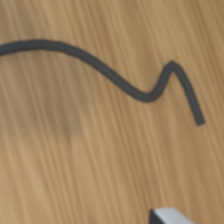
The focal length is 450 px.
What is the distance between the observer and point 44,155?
0.260 meters

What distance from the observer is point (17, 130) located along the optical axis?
25.4 cm

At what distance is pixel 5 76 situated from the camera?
10.03 inches

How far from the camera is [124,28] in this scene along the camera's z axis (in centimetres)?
29.5
